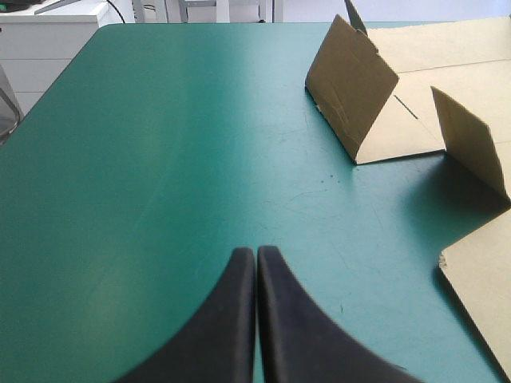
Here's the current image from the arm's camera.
### For alignment with the teal-green cover near 216,104, what lateral step should the arm take, in centimeters?
left by 4.5 centimetres

### So how far away from us is the teal-green cover near 216,104 in this picture, in centimeters?
51.9 centimetres

